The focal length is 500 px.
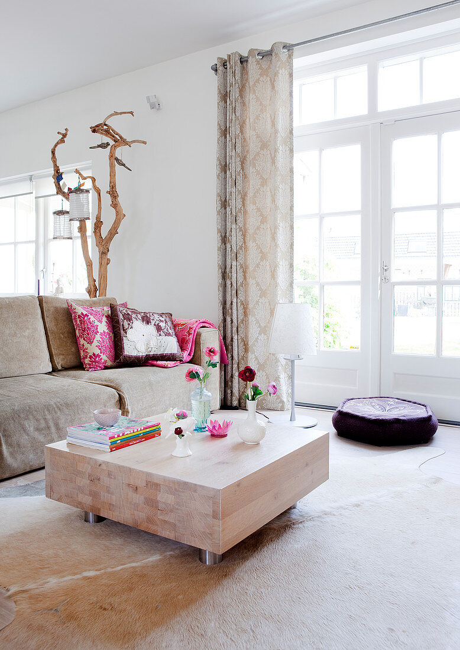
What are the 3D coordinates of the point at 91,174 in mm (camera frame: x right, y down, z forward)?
(-1298, -1414, 4703)

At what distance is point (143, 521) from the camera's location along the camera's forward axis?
1557mm

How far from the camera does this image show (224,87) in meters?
3.78

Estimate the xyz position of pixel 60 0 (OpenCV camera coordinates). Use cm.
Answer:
(-113, -215, 332)

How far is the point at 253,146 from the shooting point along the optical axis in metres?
3.65

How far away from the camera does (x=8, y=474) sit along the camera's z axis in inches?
87.4

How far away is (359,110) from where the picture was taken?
3.55m

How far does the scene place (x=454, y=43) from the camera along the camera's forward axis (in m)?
3.21

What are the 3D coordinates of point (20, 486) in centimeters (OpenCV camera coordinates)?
(-91, 70, 218)

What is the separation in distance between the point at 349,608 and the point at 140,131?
4044 millimetres

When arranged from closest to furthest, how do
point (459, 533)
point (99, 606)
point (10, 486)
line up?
point (99, 606), point (459, 533), point (10, 486)

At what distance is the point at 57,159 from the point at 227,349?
276 centimetres

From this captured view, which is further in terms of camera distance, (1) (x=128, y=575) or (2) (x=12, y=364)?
(2) (x=12, y=364)

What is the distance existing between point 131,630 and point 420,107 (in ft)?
11.1

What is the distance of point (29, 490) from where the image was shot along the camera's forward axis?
2139 mm

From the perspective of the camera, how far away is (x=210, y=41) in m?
3.86

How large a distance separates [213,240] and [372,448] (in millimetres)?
2033

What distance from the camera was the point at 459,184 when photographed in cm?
323

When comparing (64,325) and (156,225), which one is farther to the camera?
(156,225)

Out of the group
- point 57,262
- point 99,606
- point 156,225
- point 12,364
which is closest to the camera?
point 99,606

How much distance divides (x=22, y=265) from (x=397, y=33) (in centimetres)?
417

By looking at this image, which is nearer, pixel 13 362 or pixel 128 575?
pixel 128 575

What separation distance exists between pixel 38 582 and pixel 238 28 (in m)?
3.72
